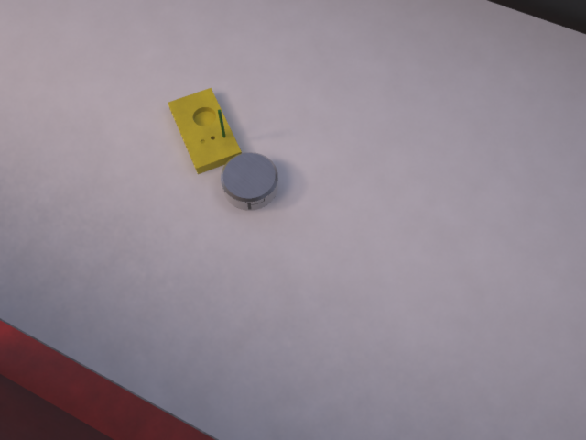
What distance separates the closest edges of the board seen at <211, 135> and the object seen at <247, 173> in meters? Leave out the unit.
0.010
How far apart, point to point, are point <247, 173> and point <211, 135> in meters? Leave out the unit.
0.101
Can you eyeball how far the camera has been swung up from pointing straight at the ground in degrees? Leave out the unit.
26
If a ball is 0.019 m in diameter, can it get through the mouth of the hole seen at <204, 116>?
Yes.
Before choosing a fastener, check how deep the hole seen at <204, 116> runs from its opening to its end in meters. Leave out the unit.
0.012
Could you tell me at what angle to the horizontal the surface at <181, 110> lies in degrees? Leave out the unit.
0
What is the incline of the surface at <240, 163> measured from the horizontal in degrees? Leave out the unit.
0
